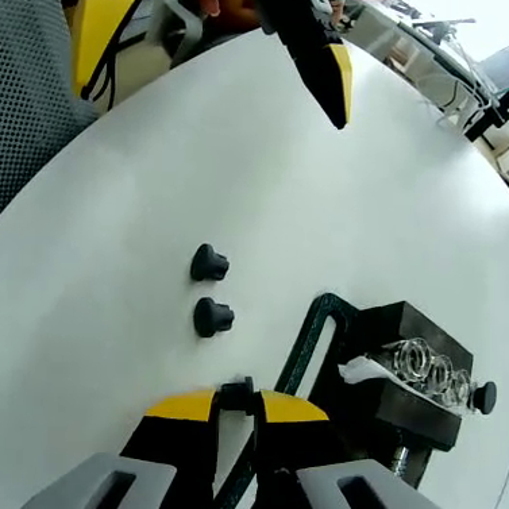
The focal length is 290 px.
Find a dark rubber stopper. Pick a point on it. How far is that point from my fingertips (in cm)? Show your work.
Where the fingertips would meet: pixel (239, 385), depth ≈ 12.5 cm
Dark rubber stopper: pixel (213, 317), depth ≈ 12.4 cm
Forward = object depth - fingertip depth = 12.4 - 12.5 = -0.1 cm
Right of the fingertips ≈ -1.2 cm
Down from the fingertips ≈ -3.4 cm
Distance = √(forward² + right² + down²) = √((-0.1)² + (-1.2)² + (-3.4)²) = 3.6 cm
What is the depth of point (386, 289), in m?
0.174
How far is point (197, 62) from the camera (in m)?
0.221
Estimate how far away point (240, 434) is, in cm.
11.7
